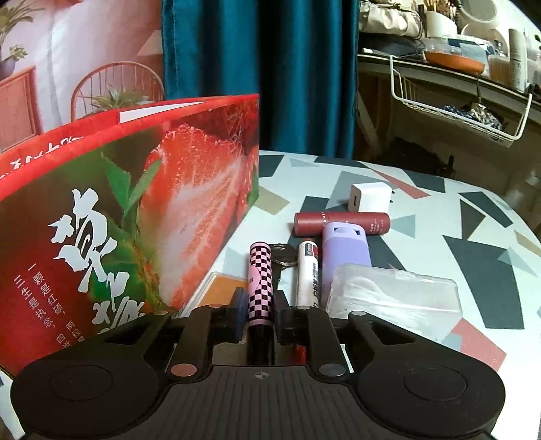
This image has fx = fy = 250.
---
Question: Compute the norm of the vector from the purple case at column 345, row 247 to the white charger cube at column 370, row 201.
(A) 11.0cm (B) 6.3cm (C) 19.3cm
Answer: A

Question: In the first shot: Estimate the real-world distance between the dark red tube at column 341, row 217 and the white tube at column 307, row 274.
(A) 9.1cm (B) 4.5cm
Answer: A

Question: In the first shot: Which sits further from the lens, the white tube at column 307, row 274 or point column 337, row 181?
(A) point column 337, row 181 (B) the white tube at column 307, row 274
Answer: A

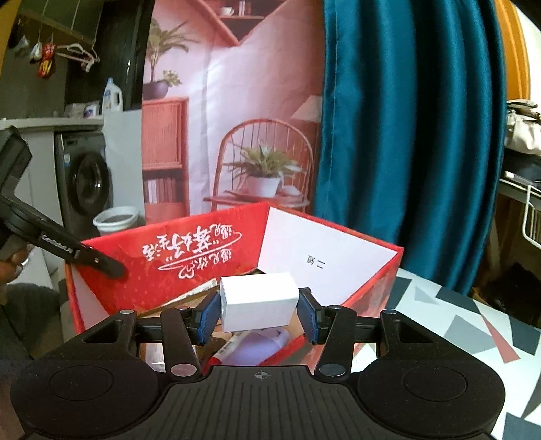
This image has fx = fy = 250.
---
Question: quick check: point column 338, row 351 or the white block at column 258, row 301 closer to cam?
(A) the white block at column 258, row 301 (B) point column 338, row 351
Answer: B

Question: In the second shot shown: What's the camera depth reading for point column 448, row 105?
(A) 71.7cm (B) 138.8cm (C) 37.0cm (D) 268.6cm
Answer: C

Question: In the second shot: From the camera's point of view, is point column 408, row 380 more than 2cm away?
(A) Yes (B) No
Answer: A

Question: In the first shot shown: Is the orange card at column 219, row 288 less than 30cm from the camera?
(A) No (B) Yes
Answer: B

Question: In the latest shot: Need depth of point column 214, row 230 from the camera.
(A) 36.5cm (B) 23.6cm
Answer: A

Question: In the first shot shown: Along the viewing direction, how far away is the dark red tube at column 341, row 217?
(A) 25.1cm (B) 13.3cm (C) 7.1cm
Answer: A

